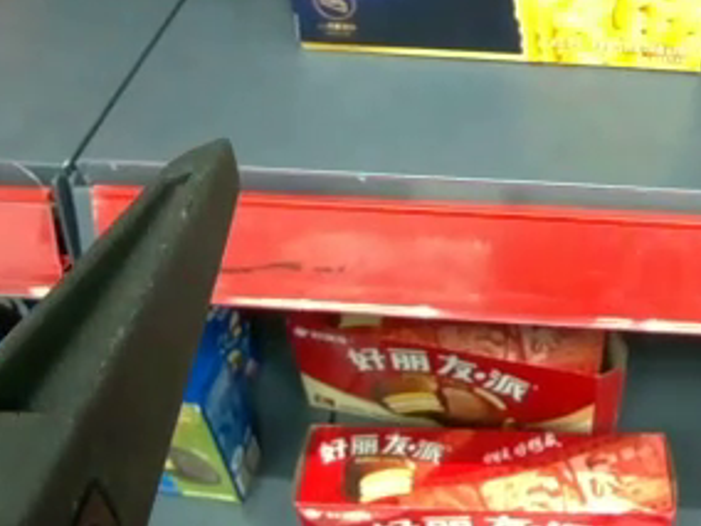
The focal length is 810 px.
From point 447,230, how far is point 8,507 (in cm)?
20.8

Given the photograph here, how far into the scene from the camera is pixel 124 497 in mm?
91

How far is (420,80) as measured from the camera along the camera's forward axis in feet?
1.014

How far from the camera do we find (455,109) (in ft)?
0.970

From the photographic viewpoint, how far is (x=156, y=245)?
103 mm

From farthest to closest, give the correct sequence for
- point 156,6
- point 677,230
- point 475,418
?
point 475,418, point 156,6, point 677,230

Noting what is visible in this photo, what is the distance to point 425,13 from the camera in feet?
0.995

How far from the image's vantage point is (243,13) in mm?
356

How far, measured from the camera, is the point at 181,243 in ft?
0.347

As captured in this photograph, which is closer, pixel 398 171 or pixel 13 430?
pixel 13 430

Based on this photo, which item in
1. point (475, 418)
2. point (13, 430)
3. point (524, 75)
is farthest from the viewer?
point (475, 418)

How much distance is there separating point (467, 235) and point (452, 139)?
0.126 feet

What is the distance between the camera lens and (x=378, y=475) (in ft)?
1.773

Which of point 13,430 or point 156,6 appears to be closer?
point 13,430

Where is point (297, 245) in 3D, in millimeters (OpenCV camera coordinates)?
(-17, -6, 284)

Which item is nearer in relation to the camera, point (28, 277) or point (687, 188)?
point (687, 188)

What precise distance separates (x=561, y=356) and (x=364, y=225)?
1.128 ft

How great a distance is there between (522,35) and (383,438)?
328 mm

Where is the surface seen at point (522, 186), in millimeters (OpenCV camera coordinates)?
(58, -26, 268)

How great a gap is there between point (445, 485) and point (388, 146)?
1.012 ft

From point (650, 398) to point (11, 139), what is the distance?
528mm

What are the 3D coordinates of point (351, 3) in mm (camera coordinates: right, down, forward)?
(1, -99, 309)

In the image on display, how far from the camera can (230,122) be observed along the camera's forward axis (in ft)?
0.997
